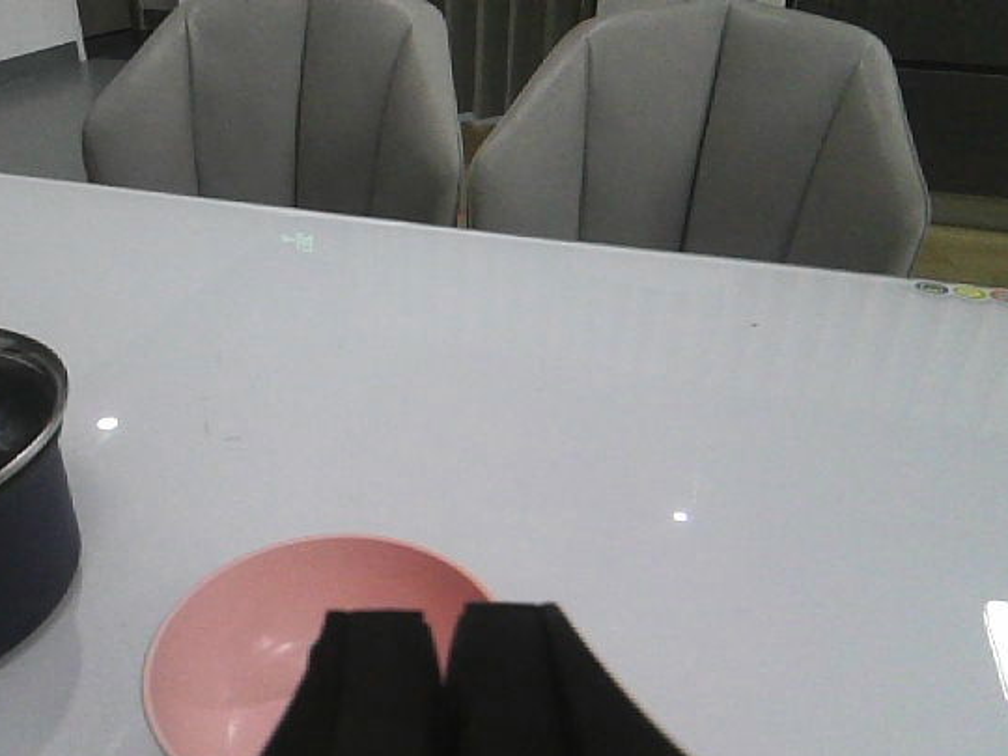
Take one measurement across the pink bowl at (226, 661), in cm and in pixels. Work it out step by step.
Real span ~ 12.9 cm
Opposite edges: (151, 728), (433, 554)
Apparent span = sqrt((433 - 151)**2 + (728 - 554)**2) = 331 px
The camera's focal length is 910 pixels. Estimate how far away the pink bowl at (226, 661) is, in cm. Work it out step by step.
Distance = focal length * real span / apparent span = 910 * 12.9 / 331 = 35.5 cm
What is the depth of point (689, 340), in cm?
67.1
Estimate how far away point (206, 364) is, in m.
0.64
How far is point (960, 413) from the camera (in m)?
0.59
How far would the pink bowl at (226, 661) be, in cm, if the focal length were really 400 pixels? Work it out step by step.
Distance = focal length * real span / apparent span = 400 * 12.9 / 331 = 15.6 cm
